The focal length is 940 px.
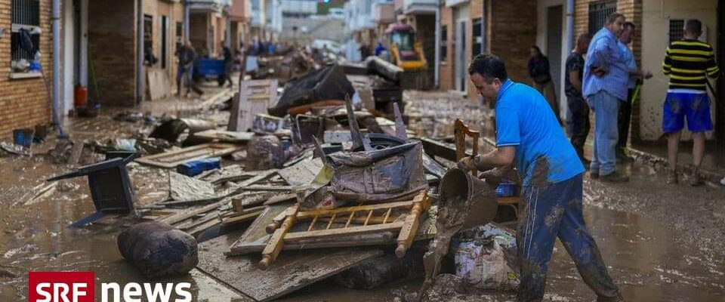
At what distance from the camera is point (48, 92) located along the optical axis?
15.7 metres

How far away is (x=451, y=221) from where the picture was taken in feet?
19.0

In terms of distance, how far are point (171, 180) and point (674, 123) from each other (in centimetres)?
529

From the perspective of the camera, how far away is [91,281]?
6.08m

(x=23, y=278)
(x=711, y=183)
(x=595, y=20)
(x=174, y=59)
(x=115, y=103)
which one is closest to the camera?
(x=23, y=278)

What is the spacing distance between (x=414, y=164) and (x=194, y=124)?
7.82 m

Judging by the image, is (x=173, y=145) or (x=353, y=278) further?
(x=173, y=145)

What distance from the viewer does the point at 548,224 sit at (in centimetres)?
523

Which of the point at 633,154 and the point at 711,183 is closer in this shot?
the point at 711,183

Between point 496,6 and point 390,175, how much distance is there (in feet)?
54.1

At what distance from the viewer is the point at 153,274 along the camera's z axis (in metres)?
6.16

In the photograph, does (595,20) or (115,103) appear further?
(115,103)

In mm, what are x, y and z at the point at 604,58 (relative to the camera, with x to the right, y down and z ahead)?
(2629, -1005, 10203)

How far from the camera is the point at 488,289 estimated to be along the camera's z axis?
19.3 feet

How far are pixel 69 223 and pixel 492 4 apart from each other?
16.0 meters

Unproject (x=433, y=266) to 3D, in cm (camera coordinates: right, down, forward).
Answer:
(43, 69, 563)

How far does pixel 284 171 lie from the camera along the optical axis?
9180mm

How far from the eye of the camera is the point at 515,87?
17.0 feet

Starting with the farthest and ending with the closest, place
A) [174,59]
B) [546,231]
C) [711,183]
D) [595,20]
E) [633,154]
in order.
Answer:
[174,59]
[595,20]
[633,154]
[711,183]
[546,231]

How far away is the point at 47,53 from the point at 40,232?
883 centimetres

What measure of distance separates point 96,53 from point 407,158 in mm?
16807

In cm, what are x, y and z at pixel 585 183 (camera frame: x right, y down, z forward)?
(243, 36, 1025)

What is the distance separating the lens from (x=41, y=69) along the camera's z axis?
50.3 feet
